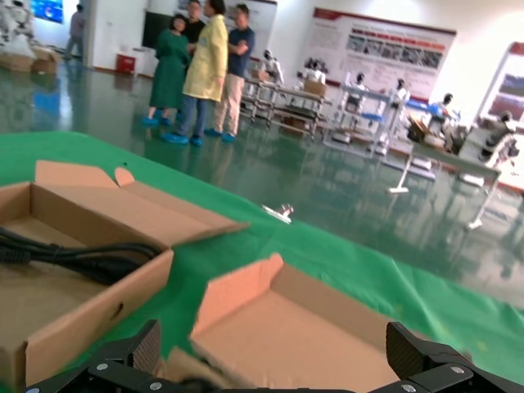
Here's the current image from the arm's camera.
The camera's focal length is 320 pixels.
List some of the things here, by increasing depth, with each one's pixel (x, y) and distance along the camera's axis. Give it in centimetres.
1. open cardboard box: [50, 315], 31.5 cm
2. open cardboard box: [269, 323], 36.1 cm
3. black power cable: [104, 265], 36.5 cm
4. humanoid robot: [437, 124], 424.6 cm
5. humanoid robot: [399, 95], 447.5 cm
6. open cardboard box: [320, 89], 457.9 cm
7. open cardboard box: [47, 61], 470.5 cm
8. humanoid robot: [351, 102], 481.2 cm
9. wall poster board: [386, 51], 484.9 cm
10. humanoid robot: [314, 71], 489.1 cm
11. open cardboard box: [264, 76], 497.7 cm
12. humanoid robot: [269, 65], 512.8 cm
13. black display screen: [155, 23], 541.9 cm
14. red box: [124, 65], 547.2 cm

